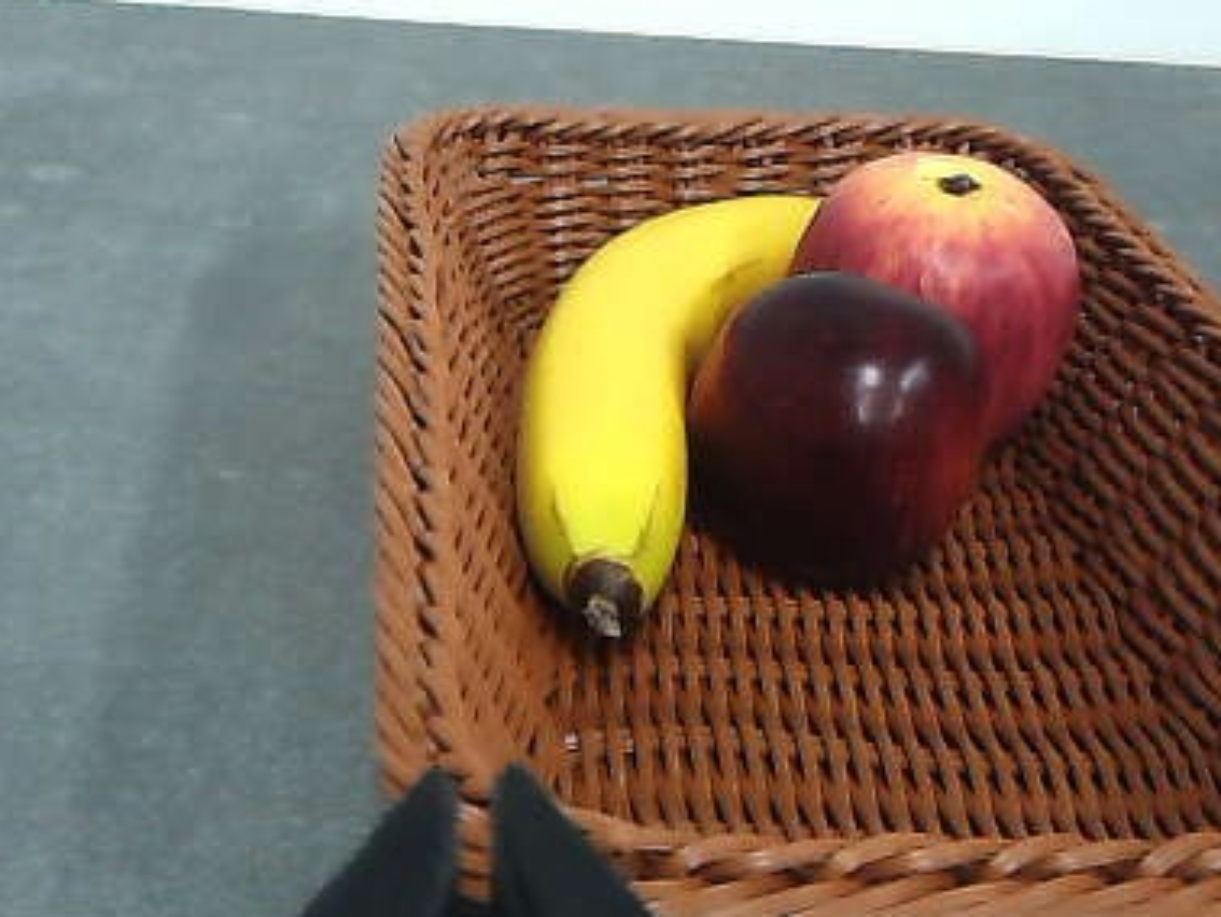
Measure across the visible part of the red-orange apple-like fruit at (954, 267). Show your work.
Actual size: about 6.7 cm
Edge pixels: (855, 172), (1057, 367)
Size in the image = sqrt((1057 - 855)^2 + (367 - 172)^2) = 281 px
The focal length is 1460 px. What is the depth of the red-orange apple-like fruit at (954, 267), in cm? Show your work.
Distance = focal length * actual size / size in the image = 1460 * 6.7 / 281 = 34.8 cm
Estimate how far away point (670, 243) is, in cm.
37.8
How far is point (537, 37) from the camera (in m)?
0.701
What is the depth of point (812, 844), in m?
0.194
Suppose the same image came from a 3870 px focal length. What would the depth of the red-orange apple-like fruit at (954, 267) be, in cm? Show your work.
Distance = focal length * actual size / size in the image = 3870 * 6.7 / 281 = 92.3 cm
